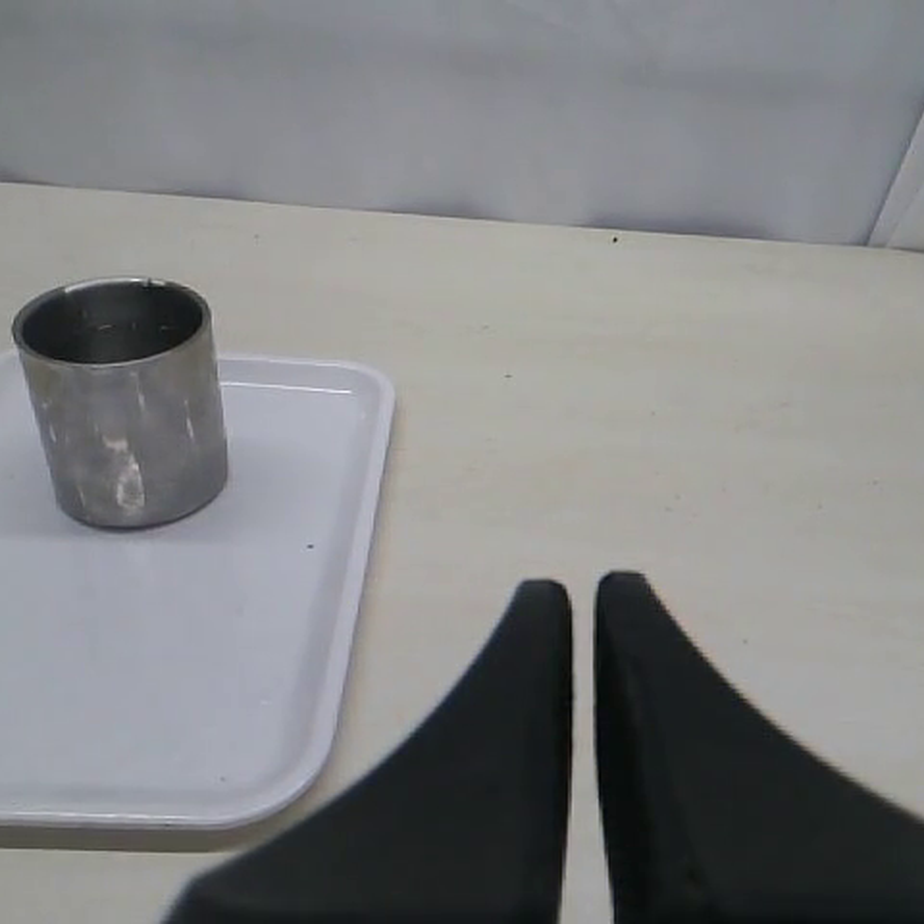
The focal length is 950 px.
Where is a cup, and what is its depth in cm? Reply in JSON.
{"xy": [118, 403], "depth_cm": 37.2}
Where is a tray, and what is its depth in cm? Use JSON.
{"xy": [122, 674], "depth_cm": 34.0}
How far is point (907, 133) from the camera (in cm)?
68.7
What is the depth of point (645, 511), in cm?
44.8
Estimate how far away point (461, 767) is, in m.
0.074
